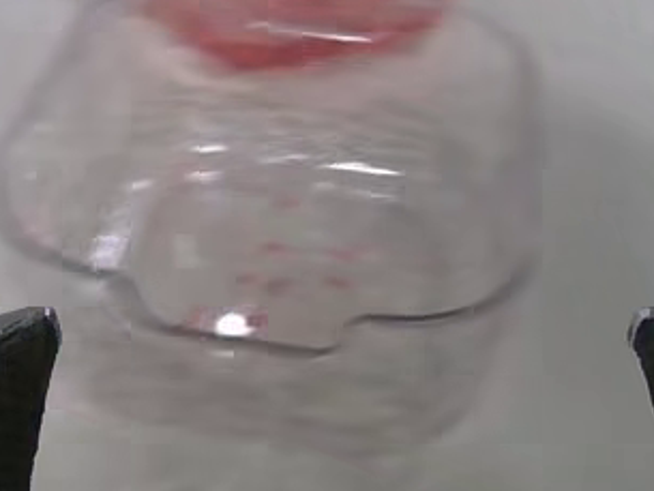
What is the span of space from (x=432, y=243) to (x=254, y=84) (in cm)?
11.1

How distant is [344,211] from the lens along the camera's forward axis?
32.2 centimetres

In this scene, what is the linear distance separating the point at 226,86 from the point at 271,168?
0.169 feet

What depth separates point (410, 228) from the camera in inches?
12.59

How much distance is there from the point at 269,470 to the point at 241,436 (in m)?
0.014

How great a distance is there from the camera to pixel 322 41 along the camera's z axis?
397mm

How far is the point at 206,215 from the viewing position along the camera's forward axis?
31.6cm

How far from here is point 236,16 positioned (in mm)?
401

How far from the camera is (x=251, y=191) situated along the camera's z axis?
0.326 m

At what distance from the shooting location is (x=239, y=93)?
1.187ft

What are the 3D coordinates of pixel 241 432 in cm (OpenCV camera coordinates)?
(-2.6, 5.6, 25.3)

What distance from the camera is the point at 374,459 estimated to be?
0.250 m

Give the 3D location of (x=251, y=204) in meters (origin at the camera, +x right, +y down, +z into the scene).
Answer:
(-0.029, -0.015, 0.321)

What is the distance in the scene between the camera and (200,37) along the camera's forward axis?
0.390 m

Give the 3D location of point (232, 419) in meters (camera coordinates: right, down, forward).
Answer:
(-0.029, 0.053, 0.254)
